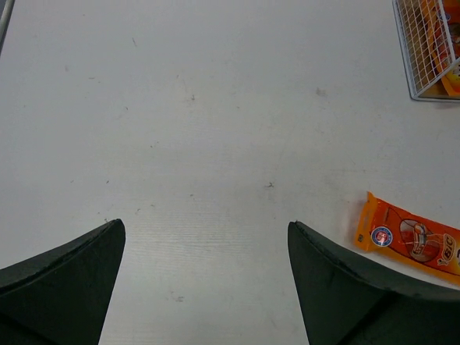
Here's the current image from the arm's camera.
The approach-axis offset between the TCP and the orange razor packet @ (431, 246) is 11.0cm.
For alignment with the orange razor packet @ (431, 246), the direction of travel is right.
